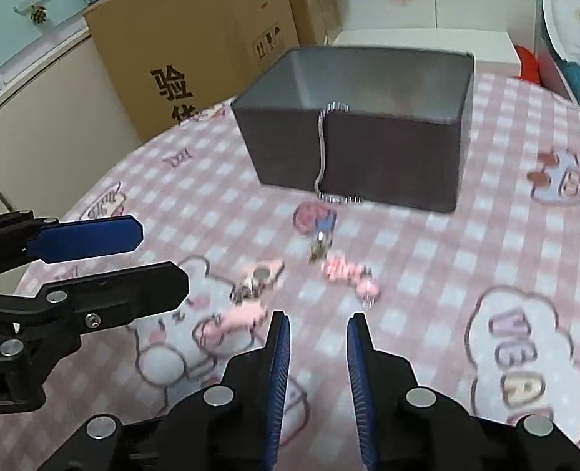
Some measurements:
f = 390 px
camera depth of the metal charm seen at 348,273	21.0 cm
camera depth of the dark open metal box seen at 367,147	21.0 cm
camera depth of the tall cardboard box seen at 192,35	76.5 cm
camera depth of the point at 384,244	21.8 cm
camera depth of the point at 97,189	33.7 cm
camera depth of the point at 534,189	21.6 cm
